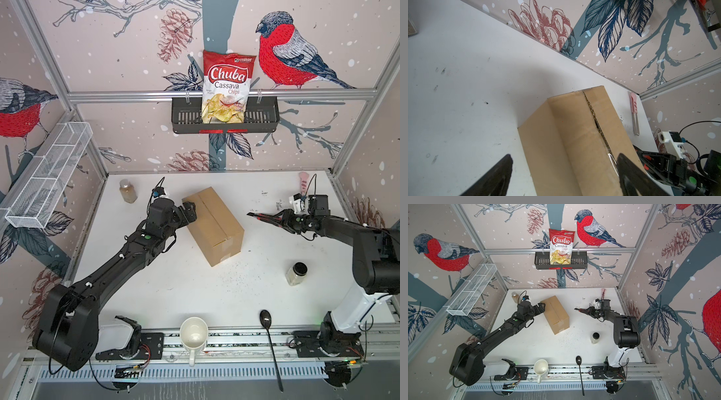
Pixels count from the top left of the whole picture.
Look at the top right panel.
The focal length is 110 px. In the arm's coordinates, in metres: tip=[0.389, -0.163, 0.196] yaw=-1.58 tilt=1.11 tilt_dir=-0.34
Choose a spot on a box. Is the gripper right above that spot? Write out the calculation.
Box: pixel (565, 135)
Spot straight below the gripper: (514, 164)
Error right in the picture ≈ 0.018 m
Error up in the picture ≈ 0.024 m
Picture right, in the arm's axes = (cos(yaw), sin(yaw)) = (cos(-1.58), sin(-1.58)) = (-0.009, -1.000)
Picture up, in the arm's axes = (-sin(yaw), cos(yaw)) = (1.000, -0.009)
Move = error right * picture right + error up * picture up = 0.018 * (-0.009, -1.000) + 0.024 * (1.000, -0.009) = (0.024, -0.018) m
Goal = tip + move = (0.389, -0.163) + (0.024, -0.018) = (0.413, -0.181) m
Distance to move = sqrt(0.024^2 + (-0.018)^2) = 0.030 m
Lined up (within 0.02 m)? 0.030 >= 0.02, so no
